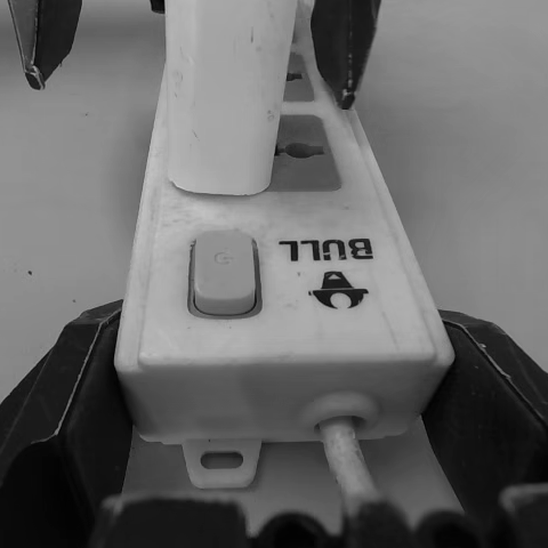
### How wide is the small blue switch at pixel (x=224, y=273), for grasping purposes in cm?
1.2 cm

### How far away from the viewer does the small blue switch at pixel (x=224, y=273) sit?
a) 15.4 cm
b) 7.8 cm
b

